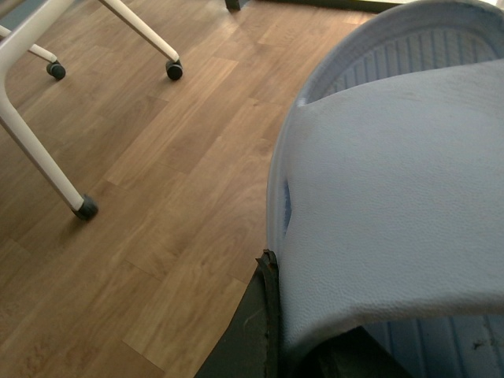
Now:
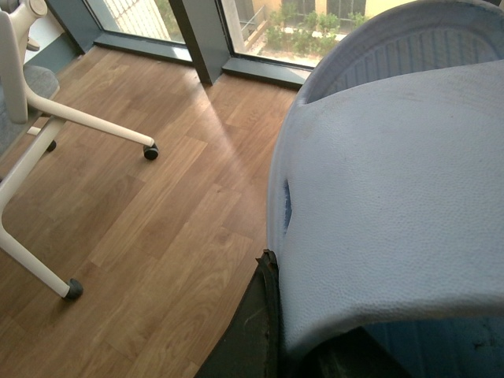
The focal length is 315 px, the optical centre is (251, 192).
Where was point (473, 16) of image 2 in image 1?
moved
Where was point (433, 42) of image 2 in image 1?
moved
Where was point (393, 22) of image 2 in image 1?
moved
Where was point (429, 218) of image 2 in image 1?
on the gripper
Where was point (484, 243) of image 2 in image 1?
on the gripper
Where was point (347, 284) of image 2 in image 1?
on the gripper
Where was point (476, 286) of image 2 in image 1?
on the gripper
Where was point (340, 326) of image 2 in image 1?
on the gripper
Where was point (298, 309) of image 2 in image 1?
on the gripper
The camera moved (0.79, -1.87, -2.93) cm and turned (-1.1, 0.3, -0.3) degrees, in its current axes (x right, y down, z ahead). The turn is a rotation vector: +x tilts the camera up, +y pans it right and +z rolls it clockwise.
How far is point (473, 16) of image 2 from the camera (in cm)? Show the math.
Same point in image 1: it moved, so can't triangulate
Estimated depth: about 12.4 cm
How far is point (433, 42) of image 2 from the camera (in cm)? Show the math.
Same point in image 1: it moved, so can't triangulate
Estimated depth: about 13.0 cm
